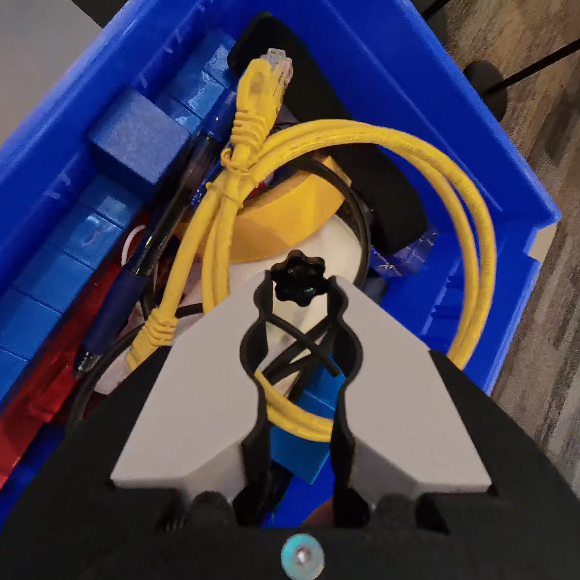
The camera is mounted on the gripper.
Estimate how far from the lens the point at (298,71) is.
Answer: 15.2 centimetres.
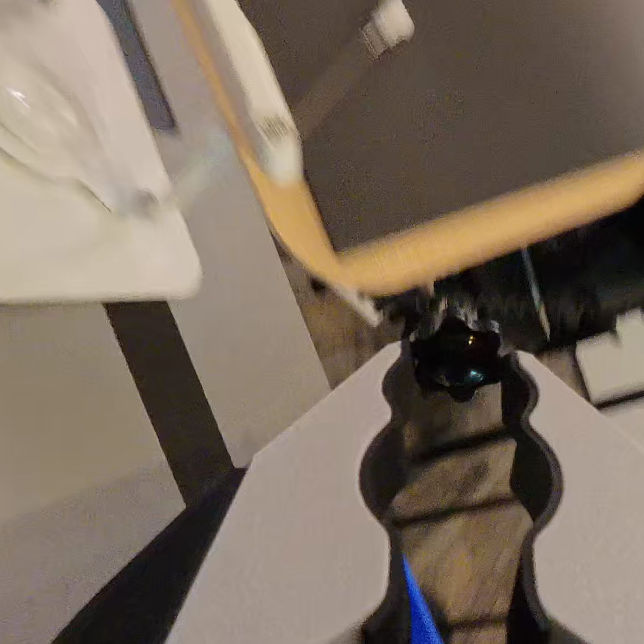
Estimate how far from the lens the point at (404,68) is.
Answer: 30.3 centimetres.
